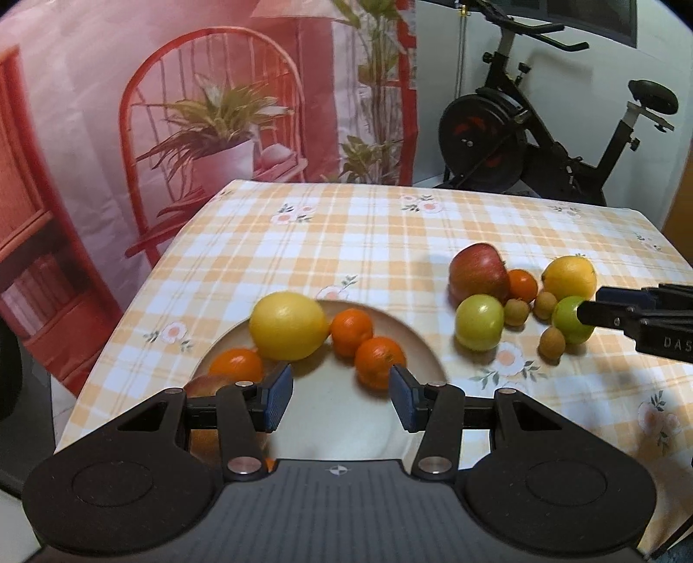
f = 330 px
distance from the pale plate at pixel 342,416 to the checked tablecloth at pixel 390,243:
22.9 centimetres
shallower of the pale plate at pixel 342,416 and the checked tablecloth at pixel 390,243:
the pale plate
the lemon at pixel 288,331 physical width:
5.9 centimetres
